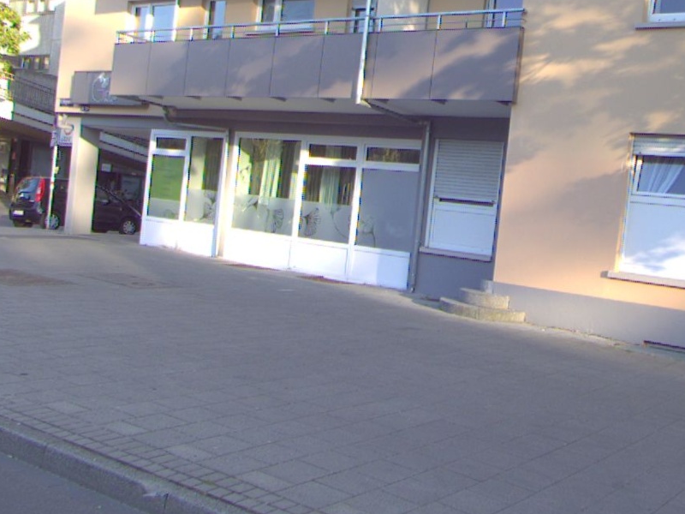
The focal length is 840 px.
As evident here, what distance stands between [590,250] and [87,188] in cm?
1474

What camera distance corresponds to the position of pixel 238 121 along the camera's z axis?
58.4 feet

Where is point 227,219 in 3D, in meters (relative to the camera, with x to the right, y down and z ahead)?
(-2.37, -0.76, 18.21)

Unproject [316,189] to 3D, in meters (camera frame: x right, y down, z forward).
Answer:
(-0.48, -1.30, 17.15)

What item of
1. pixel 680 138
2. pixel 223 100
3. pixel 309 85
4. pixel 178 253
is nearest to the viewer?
pixel 680 138

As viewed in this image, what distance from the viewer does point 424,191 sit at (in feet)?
47.5

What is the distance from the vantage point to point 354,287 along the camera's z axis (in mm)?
14783

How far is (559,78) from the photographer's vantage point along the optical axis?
11403mm

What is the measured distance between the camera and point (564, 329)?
1122cm

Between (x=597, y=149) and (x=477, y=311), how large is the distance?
267 cm

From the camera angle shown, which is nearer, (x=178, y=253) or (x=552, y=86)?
(x=552, y=86)

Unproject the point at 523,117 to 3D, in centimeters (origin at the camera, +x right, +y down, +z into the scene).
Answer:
(258, -190, 1177)

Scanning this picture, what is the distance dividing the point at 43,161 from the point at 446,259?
41063 mm

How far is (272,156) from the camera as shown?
18043mm

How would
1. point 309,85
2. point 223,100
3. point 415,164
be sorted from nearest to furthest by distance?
point 309,85 < point 223,100 < point 415,164

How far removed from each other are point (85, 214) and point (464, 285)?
1177cm

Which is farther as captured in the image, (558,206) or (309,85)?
(309,85)

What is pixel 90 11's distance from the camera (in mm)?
21293

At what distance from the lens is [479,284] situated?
13793mm

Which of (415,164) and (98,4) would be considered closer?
(415,164)

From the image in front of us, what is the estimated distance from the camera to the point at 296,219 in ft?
55.4

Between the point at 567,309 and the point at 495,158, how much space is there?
3437mm

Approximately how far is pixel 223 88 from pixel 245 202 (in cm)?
290
